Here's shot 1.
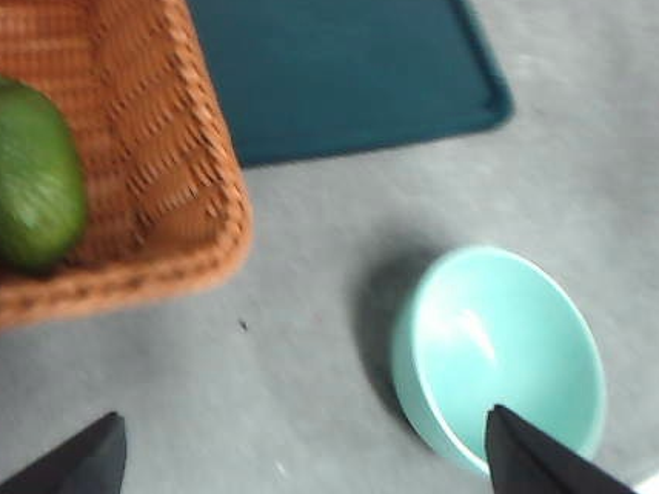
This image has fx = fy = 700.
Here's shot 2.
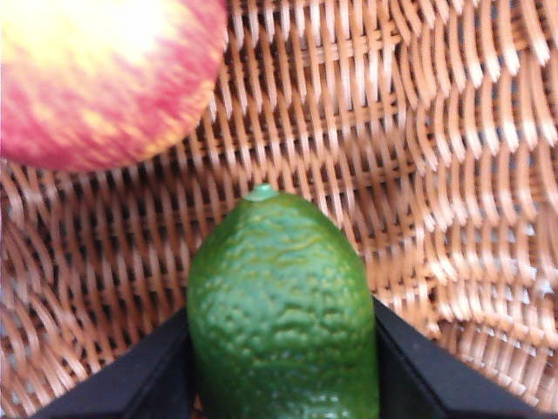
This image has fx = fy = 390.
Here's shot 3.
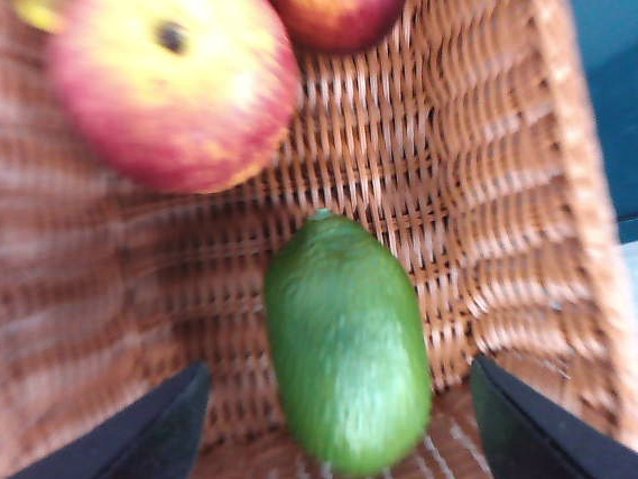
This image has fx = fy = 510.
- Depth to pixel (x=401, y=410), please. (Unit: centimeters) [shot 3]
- 15.5 centimetres
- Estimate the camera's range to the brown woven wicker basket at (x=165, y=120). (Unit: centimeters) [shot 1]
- 33.0 centimetres
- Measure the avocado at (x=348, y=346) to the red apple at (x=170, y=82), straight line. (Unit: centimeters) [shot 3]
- 8.9 centimetres
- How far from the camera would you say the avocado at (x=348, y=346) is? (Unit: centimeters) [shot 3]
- 15.1 centimetres
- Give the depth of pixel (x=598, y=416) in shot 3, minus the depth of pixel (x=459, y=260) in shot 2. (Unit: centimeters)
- 2.3 centimetres
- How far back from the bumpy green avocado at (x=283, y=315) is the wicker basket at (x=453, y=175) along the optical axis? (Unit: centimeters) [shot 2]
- 4.8 centimetres
